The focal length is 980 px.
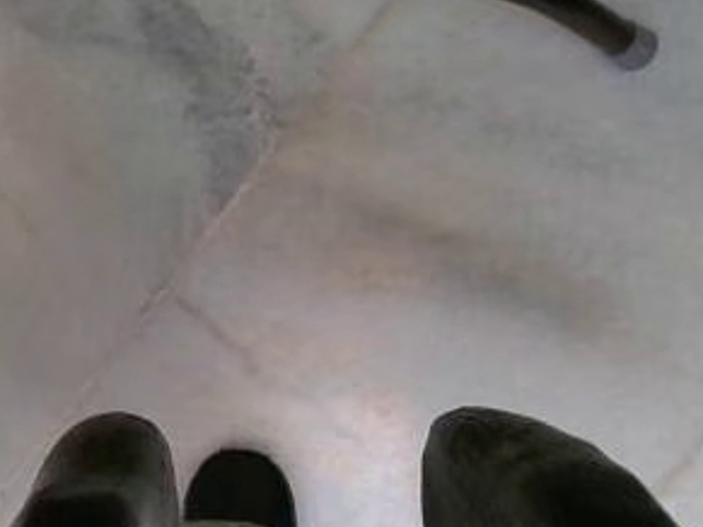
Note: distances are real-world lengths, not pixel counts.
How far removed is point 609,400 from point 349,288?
18.4cm

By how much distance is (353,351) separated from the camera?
64.3 cm

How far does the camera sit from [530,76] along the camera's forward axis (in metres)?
0.690

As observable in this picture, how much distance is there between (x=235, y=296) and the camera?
63.9cm

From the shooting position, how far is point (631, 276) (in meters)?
0.678

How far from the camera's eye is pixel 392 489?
0.630 m

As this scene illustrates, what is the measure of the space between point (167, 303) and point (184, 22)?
0.189m

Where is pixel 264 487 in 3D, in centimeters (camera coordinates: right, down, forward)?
(-5.4, 14.0, 59.9)

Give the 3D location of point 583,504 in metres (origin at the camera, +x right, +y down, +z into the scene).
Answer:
(0.017, 0.018, 0.075)

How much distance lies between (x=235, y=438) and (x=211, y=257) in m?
0.120

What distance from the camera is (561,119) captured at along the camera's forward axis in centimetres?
68.9

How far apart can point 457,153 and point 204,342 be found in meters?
0.209

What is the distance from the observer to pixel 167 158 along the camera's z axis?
2.134ft

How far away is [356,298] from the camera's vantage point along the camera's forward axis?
2.130ft

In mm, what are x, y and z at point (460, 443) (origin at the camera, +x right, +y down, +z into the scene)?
(10, 17, 95)

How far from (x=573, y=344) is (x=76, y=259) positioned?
331 millimetres

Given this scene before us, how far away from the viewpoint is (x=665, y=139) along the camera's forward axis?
697mm

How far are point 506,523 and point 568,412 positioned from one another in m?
0.596
